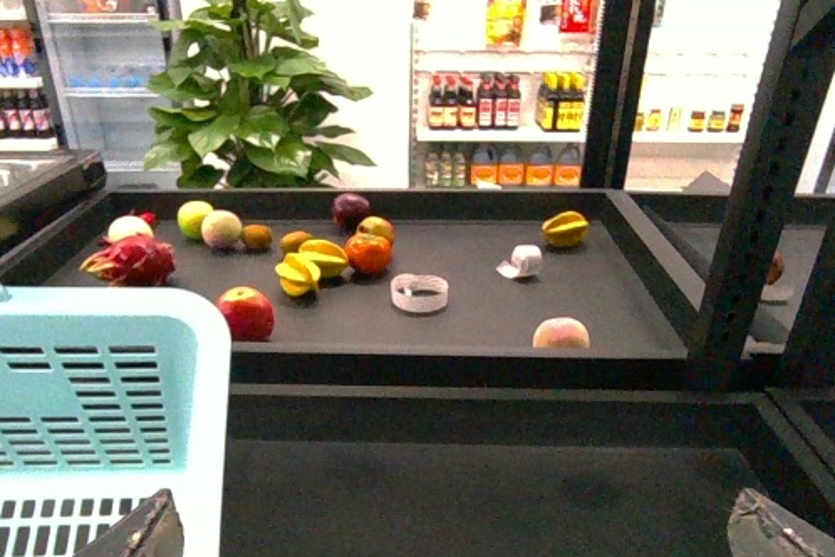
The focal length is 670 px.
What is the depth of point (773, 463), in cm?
73.1
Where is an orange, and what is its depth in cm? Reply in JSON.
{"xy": [369, 254], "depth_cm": 122.4}
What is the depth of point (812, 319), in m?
0.79
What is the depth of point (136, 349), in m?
0.38
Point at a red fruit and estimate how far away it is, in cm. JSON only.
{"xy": [138, 259], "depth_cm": 115.9}
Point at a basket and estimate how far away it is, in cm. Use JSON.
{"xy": [14, 423], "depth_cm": 42.8}
